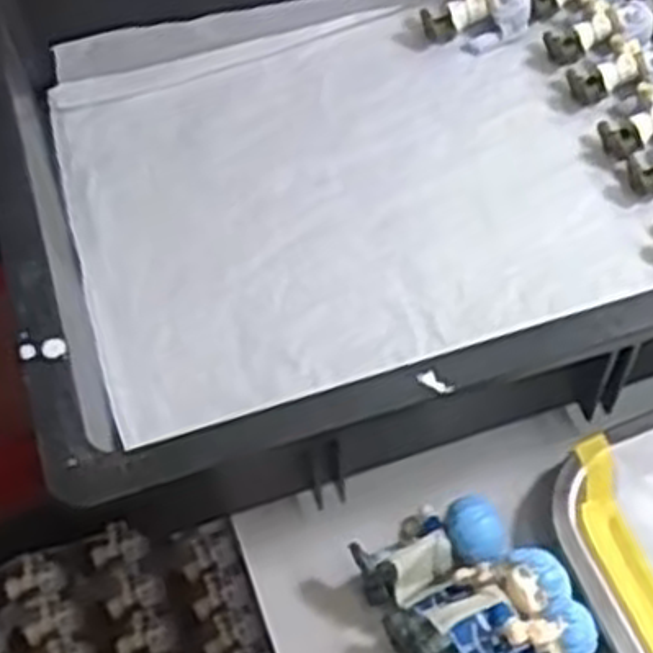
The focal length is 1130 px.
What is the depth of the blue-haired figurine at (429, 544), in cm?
47.7
